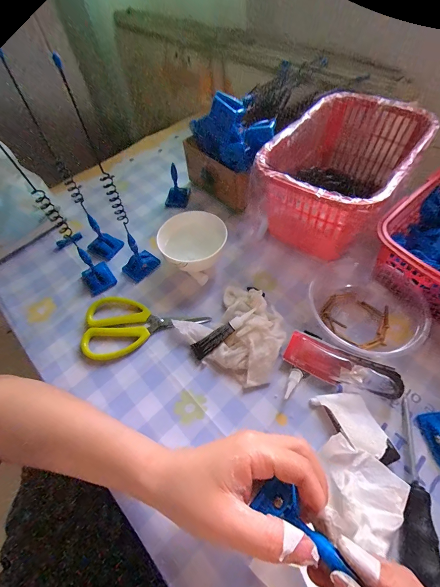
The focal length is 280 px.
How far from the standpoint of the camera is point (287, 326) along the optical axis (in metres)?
0.314

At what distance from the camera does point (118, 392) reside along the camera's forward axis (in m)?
0.297

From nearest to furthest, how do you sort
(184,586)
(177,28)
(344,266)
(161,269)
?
1. (184,586)
2. (344,266)
3. (161,269)
4. (177,28)

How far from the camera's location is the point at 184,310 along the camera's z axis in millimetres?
349

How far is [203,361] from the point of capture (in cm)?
30.5

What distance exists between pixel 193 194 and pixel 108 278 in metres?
0.200

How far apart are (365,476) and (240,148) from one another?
38.9 cm

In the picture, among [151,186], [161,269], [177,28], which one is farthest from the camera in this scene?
[177,28]

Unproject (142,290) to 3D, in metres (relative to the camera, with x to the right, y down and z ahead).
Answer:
(-0.104, -0.004, 0.370)

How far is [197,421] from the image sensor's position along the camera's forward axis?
27.6 cm

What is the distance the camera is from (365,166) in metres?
0.435

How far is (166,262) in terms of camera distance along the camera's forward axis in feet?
1.240

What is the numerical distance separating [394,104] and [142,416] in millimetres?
496

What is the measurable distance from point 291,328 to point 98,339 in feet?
0.736

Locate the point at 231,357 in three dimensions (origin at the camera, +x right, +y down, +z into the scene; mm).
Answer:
(13, 69, 297)

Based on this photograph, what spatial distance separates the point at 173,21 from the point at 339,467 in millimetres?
845

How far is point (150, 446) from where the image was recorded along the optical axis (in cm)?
20.7

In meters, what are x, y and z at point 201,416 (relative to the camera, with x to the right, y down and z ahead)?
(-0.018, 0.123, 0.278)

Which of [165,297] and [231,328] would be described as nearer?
[231,328]

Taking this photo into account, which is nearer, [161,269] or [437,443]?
[437,443]

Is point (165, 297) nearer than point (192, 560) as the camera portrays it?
No

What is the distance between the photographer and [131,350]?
32.0cm

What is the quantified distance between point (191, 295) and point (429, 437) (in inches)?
11.12
